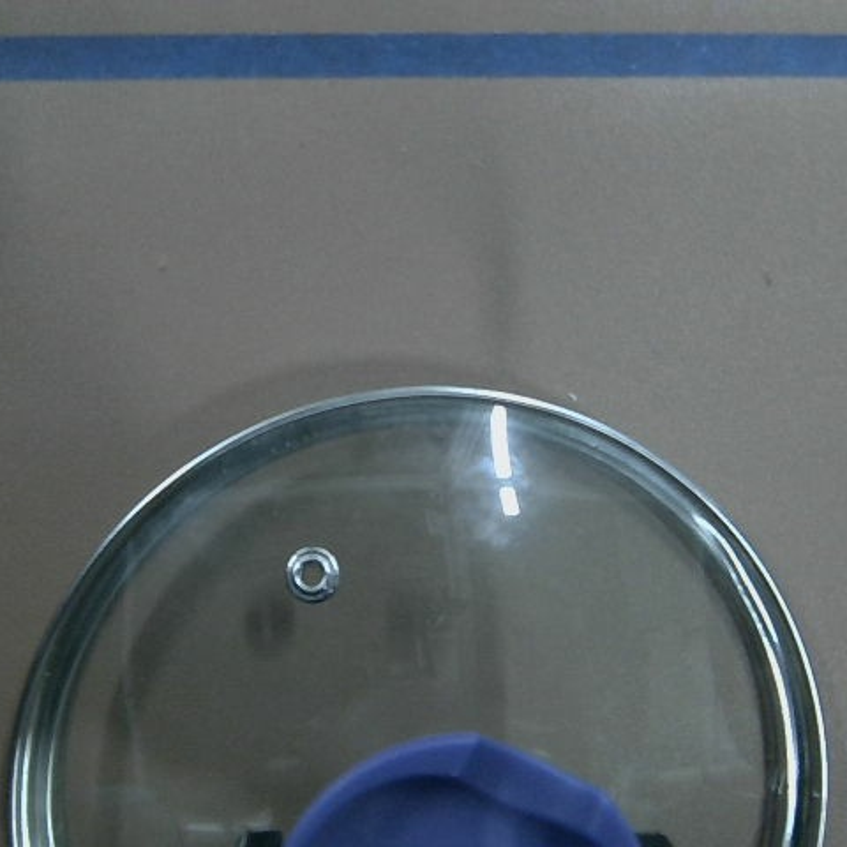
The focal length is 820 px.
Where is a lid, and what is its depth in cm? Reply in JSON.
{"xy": [385, 569], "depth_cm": 18.4}
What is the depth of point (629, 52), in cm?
18.4
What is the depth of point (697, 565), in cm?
18.7
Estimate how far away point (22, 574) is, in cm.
18.0
